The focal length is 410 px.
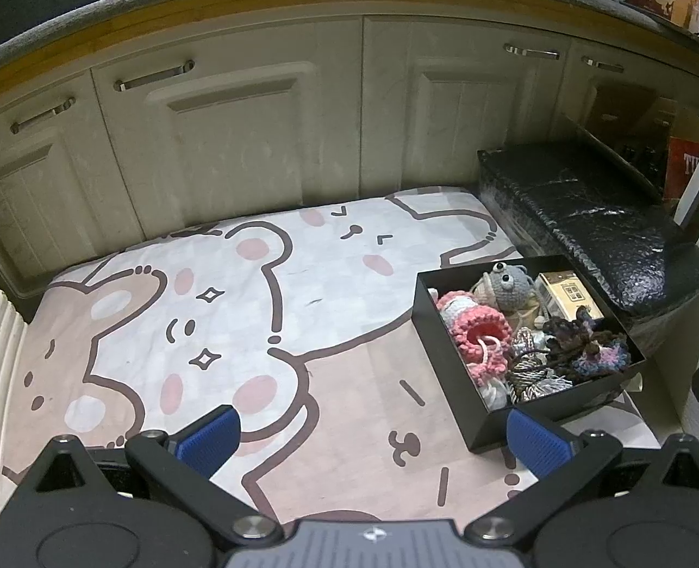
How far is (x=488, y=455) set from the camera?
336 mm

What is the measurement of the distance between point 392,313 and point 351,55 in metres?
0.323

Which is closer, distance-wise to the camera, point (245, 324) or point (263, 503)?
point (263, 503)

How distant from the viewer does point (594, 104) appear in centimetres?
53.3

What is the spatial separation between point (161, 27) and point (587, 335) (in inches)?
21.90

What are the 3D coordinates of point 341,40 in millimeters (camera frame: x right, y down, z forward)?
(-16, -296, 426)

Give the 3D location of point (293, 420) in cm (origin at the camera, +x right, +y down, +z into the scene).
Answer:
(-5.5, 13.0, 36.8)

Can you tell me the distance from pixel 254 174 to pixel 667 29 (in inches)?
29.12

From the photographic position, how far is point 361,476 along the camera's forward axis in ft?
1.085

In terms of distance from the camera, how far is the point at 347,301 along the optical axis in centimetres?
47.6

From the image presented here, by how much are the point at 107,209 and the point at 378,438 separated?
469 millimetres

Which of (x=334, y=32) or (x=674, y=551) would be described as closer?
(x=674, y=551)

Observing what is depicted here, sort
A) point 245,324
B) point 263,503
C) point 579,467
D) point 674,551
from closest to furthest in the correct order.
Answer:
point 674,551
point 579,467
point 263,503
point 245,324

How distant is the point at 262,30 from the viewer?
40.1 centimetres

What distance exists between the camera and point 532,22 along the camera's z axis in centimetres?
41.3

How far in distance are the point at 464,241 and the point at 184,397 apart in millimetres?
421

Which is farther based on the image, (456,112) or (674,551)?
(456,112)

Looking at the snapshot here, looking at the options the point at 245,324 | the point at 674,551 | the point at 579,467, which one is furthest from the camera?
the point at 245,324

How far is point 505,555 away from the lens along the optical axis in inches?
1.94

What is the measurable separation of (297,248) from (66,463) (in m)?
0.477

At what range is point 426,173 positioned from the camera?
23.35 inches

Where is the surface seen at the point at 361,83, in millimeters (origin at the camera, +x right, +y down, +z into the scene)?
(10, -259, 474)

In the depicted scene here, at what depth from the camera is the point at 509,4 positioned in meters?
0.387
